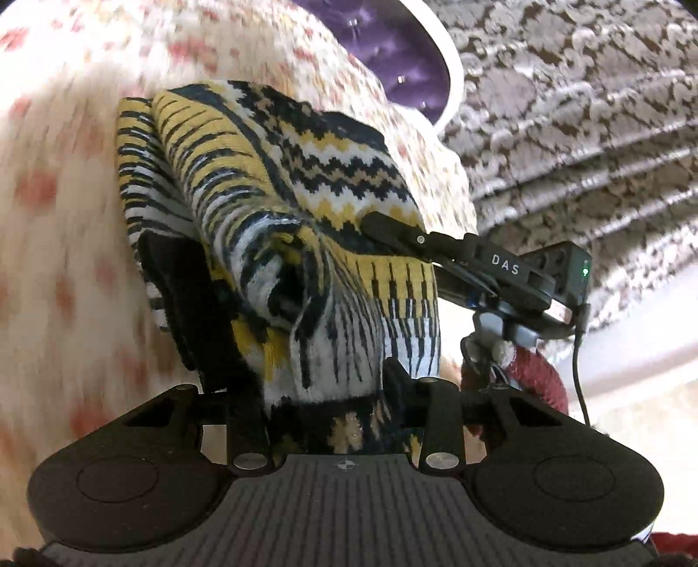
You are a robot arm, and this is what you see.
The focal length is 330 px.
Query: Depth reading at the spot at (211, 421)?
Result: 8.4 centimetres
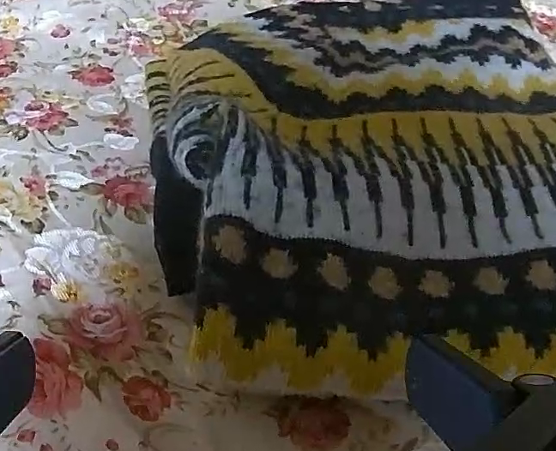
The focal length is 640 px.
Query: Depth reading at the spot at (296, 22)?
Result: 33.3 centimetres
